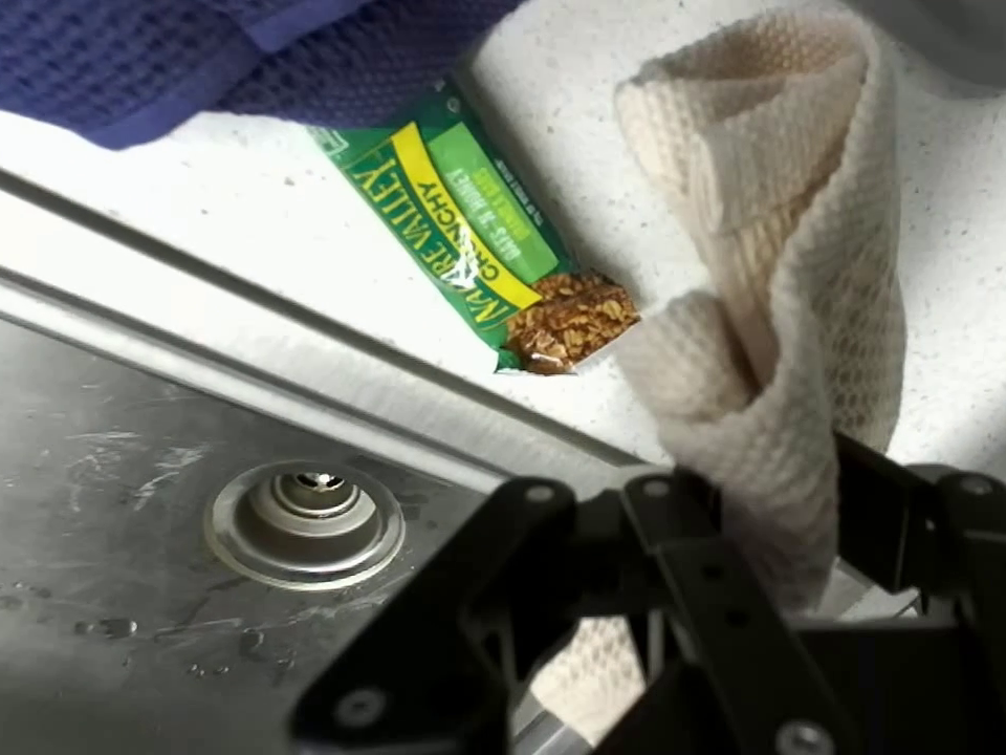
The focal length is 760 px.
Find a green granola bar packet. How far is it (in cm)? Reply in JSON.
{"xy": [422, 164], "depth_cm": 21.4}
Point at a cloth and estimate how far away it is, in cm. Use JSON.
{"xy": [762, 365], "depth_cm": 14.1}
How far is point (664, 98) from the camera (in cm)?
14.8
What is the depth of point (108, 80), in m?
0.156
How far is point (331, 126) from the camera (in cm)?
19.3
